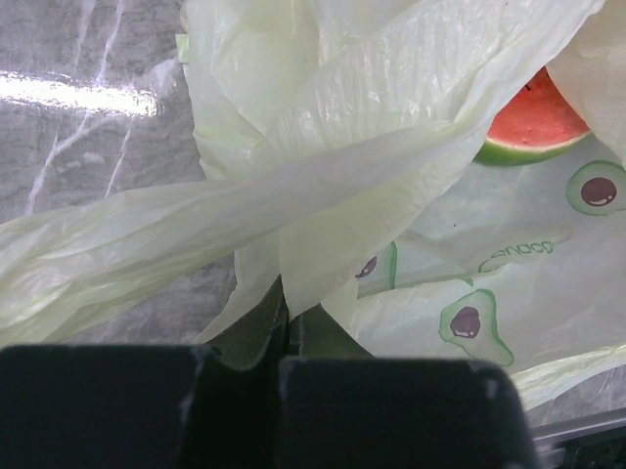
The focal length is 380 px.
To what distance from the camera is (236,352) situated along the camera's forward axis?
0.076 m

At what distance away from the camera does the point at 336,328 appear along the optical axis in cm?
9.3

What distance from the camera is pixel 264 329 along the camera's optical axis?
0.091m

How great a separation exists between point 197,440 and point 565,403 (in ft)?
1.467

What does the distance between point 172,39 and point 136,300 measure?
14.1 cm

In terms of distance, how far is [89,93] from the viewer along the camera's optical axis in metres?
0.189

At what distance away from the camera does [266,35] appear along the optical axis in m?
0.200

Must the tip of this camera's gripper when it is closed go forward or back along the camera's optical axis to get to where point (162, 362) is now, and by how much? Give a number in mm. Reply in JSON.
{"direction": "back", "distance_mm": 116}

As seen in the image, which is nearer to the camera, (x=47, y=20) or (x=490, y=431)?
(x=490, y=431)

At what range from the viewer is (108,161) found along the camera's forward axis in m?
0.197

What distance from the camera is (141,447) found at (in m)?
0.029

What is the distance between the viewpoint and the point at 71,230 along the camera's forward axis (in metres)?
0.191

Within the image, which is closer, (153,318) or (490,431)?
(490,431)

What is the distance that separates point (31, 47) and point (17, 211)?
0.078 meters

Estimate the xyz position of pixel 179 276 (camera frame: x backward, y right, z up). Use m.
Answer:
(-0.213, -0.074, -0.022)

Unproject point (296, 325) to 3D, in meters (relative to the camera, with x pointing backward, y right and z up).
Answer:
(-0.095, -0.004, -0.022)

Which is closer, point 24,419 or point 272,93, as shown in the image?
point 24,419

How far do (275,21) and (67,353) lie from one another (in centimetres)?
20.6

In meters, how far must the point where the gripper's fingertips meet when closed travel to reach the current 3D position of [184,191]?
0.088

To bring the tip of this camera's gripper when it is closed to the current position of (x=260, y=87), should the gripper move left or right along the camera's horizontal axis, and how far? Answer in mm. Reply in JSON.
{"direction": "left", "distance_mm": 21}

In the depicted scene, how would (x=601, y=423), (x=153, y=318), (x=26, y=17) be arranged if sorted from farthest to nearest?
(x=601, y=423)
(x=153, y=318)
(x=26, y=17)

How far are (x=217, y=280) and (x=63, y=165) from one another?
0.328 feet

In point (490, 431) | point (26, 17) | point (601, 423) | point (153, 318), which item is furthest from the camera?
point (601, 423)

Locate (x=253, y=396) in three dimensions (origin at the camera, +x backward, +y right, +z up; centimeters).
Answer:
(-4.9, -0.7, -2.1)

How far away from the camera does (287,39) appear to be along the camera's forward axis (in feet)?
0.660

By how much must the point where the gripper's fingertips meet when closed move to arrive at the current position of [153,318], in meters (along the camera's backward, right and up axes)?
(-0.069, -0.085, -0.029)

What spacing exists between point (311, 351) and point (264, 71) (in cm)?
16.9
